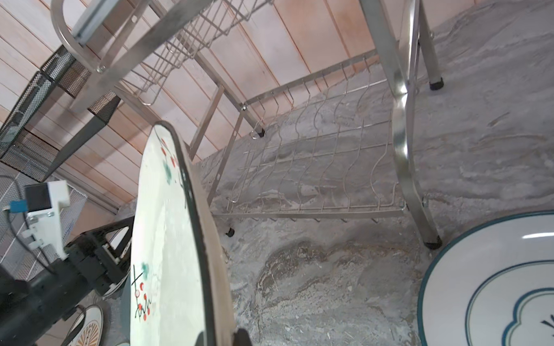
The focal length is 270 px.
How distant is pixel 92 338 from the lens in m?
0.553

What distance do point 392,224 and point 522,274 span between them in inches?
4.58

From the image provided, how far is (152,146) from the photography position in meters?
0.158

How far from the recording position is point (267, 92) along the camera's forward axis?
2.013ft

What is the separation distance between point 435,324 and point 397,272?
0.064 m

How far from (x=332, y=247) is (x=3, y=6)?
2.411 feet

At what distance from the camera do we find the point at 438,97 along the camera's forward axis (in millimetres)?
447

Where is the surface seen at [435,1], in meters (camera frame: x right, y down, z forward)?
(0.246, -0.258, 0.525)

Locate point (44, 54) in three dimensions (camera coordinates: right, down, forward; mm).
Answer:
(-509, -247, 522)

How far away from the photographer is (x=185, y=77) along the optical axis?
588 millimetres

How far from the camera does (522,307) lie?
0.277 meters

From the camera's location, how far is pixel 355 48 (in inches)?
22.33

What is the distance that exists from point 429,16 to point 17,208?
67.5 centimetres

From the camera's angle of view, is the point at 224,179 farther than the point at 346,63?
Yes

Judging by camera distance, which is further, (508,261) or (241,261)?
(241,261)

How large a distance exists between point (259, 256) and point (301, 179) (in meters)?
0.145

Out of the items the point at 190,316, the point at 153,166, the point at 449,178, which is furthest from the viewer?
the point at 449,178

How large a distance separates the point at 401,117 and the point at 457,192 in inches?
6.08

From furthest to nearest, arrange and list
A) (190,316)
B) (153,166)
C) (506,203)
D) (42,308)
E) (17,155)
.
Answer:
(17,155) → (506,203) → (42,308) → (153,166) → (190,316)

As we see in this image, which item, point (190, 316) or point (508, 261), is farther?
point (508, 261)

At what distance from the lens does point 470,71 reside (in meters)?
0.446

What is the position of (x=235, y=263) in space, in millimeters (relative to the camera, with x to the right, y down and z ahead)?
(-76, 149, 465)

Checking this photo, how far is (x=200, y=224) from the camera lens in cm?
8.4
